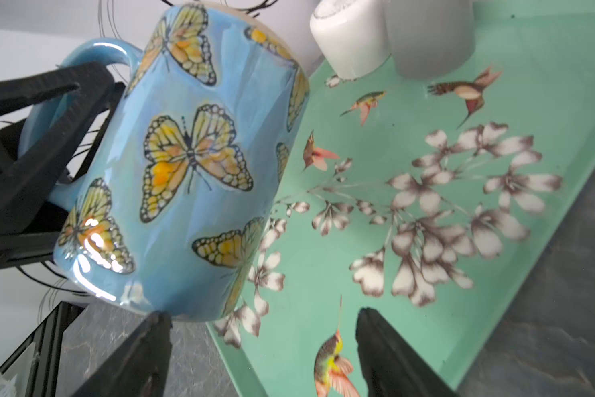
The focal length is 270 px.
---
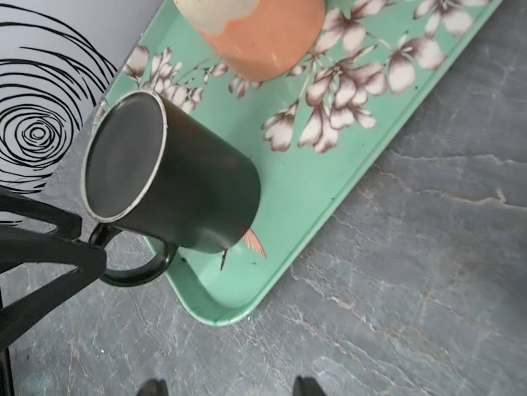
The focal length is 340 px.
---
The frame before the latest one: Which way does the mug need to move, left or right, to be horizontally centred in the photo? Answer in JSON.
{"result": "right"}
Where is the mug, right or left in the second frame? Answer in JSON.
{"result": "left"}
